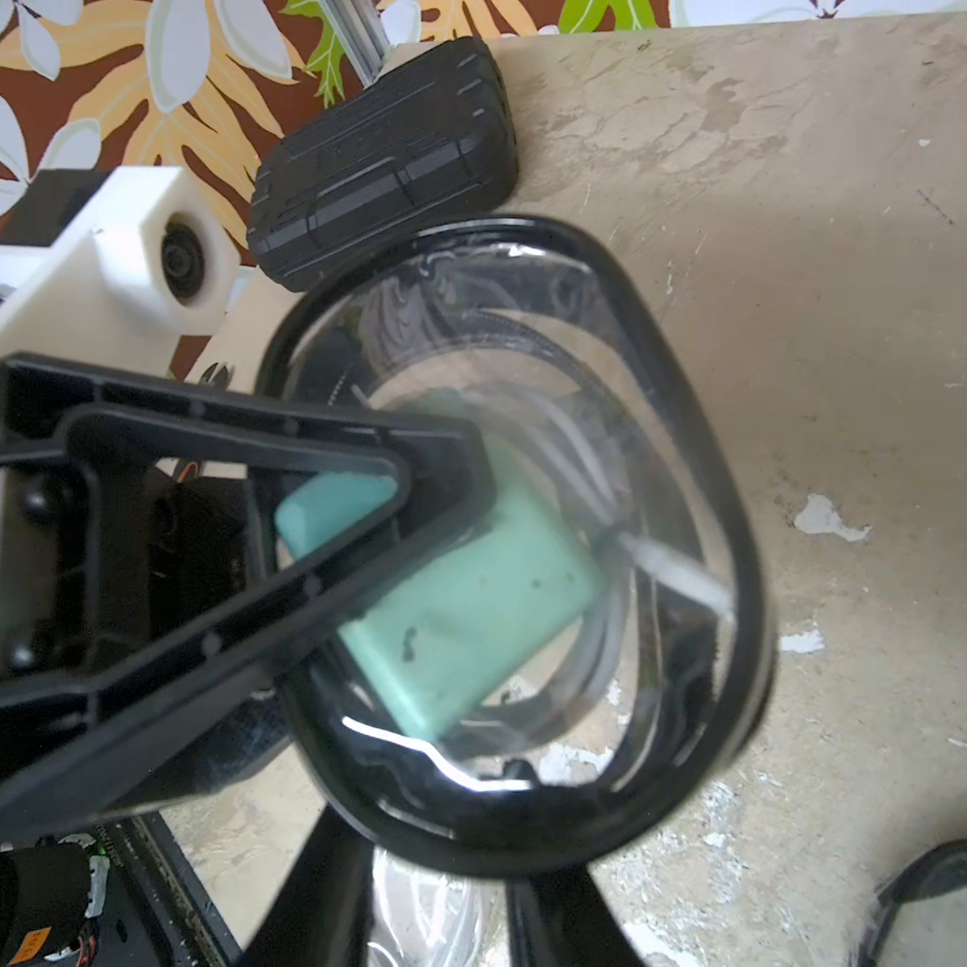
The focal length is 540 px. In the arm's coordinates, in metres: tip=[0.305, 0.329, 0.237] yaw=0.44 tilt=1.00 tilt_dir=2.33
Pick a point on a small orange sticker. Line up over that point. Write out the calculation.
Small orange sticker: pixel (36, 938)
Spot straight below the gripper: (436, 791)
Error right in the image ≈ -0.373 m
Error up in the image ≈ -0.092 m
Image right, in the arm's axes = (cos(yaw), sin(yaw)) = (cos(0.44), sin(0.44)) = (0.905, 0.426)
Image up, in the arm's axes = (-sin(yaw), cos(yaw)) = (-0.426, 0.905)
Move = error right · image right + error up · image up = -0.373 · (0.905, 0.426) + (-0.092) · (-0.426, 0.905) = (-0.298, -0.242) m
Goal = tip + move = (0.305, 0.329) + (-0.298, -0.242) = (0.007, 0.087) m
Distance to move = √((-0.298)² + (-0.242)²) = 0.384 m
Lined up before moving (within 0.02 m)? 0.384 ≥ 0.02, so no
